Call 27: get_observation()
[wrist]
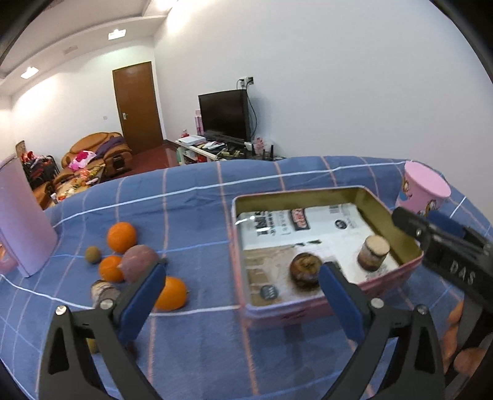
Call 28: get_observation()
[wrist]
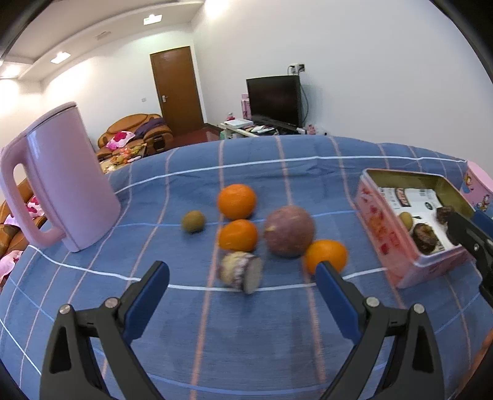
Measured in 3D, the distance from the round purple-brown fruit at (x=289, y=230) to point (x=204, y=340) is 115 mm.
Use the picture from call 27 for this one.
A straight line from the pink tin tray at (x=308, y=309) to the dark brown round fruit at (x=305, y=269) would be 48 mm long.
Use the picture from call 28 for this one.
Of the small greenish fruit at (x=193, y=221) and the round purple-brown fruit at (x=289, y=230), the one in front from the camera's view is the round purple-brown fruit.
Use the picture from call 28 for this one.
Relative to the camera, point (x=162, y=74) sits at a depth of 2970 mm.
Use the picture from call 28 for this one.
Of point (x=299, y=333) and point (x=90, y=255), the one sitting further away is point (x=90, y=255).
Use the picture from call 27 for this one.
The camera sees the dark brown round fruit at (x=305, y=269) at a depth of 167 mm.
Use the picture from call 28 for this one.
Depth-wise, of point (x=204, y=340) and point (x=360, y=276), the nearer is point (x=204, y=340).
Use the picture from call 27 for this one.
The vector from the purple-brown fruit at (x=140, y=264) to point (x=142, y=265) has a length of 2 mm.
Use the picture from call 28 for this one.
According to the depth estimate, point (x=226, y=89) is 2506 mm from the camera.
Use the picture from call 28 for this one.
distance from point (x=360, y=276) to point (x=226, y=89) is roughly 3077 mm
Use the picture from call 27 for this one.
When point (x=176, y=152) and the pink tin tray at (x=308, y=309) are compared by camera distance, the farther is point (x=176, y=152).
